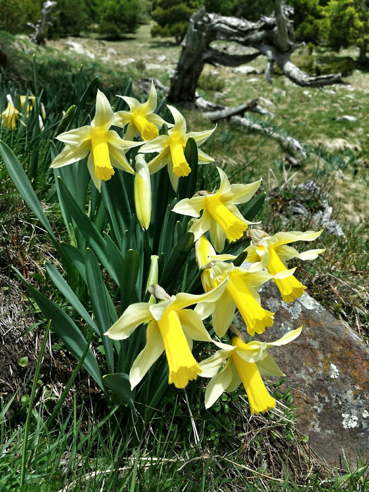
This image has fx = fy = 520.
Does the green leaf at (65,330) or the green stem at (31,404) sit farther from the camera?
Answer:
The green leaf is the farther one.
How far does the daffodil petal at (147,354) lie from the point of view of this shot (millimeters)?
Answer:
About 411 mm.
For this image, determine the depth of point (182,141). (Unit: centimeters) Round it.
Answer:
Estimated at 53 cm.
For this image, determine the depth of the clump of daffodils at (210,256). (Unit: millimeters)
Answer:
460 mm, roughly.
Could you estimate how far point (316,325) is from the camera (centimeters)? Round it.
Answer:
About 66 cm.
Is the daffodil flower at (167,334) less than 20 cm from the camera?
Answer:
no
